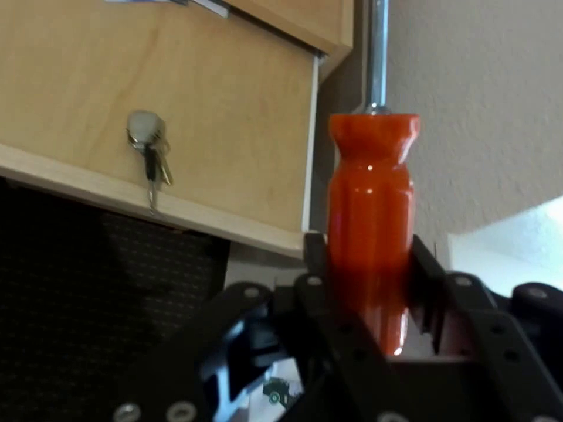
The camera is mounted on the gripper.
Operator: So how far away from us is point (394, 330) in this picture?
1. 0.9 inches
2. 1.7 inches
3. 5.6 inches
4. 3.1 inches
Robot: 3
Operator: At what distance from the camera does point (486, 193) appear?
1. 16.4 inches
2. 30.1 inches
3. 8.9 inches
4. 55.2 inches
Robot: 1
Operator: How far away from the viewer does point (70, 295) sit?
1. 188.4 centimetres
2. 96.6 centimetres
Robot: 2
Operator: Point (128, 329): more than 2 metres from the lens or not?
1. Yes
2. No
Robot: 2
